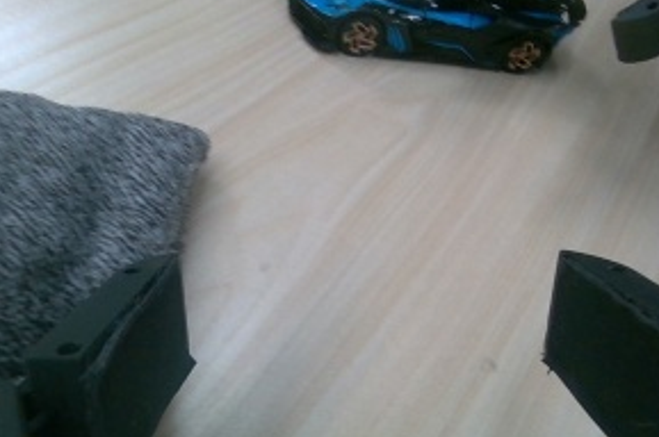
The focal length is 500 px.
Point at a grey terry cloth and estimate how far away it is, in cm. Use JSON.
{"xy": [12, 192], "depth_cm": 13.3}
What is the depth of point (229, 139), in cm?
20.5
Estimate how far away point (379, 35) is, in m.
0.242
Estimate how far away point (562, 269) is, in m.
0.086
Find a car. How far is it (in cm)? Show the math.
Location: (475, 21)
Opposite edges: (297, 25), (578, 25)
Apparent span = 578 - 297 = 281 px
Physical span ≈ 14.4 cm
Depth = focal length * physical span / apparent span = 500 * 14.4 / 281 = 25.6 cm
